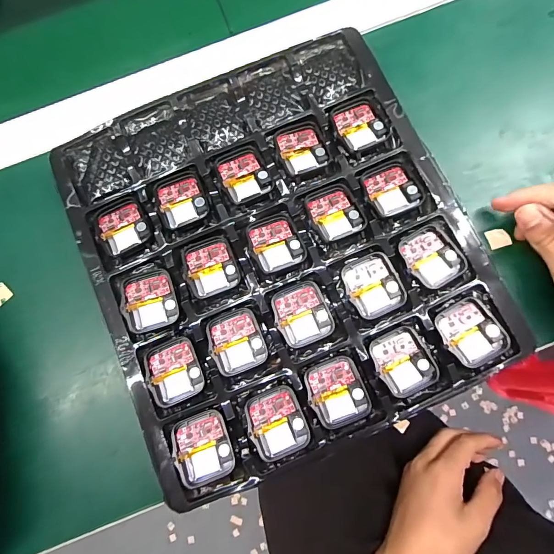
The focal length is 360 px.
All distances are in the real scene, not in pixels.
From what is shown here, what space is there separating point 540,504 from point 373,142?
1.06m

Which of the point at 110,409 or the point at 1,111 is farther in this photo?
the point at 1,111

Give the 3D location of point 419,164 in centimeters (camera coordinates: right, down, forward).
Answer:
(10.6, -8.4, 26.9)

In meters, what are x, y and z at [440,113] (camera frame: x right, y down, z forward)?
(0.136, -0.136, 0.302)

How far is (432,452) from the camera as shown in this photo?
1.162 feet

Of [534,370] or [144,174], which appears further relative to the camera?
[534,370]

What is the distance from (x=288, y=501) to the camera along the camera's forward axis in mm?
384

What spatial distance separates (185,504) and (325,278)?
6.93 inches

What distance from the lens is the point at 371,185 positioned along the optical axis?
0.27 meters

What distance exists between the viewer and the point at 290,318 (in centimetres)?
25.7

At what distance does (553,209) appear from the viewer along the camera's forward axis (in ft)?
0.80

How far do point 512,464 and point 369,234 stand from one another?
96.1 centimetres

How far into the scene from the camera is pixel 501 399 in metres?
0.92

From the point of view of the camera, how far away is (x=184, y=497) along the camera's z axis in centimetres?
23.5

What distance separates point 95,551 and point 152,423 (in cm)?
88.3

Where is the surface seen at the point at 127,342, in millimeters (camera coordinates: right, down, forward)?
(-107, 47, 258)

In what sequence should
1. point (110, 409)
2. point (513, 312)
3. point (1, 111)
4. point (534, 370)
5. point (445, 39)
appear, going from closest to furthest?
point (513, 312)
point (110, 409)
point (445, 39)
point (1, 111)
point (534, 370)

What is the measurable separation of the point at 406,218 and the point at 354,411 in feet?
0.47

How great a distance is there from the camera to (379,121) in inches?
10.81

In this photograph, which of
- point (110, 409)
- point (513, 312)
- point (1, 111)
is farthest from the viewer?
point (1, 111)

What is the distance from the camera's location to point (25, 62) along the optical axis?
2.340ft

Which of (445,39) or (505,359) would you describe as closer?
(505,359)

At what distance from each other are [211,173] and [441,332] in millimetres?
203
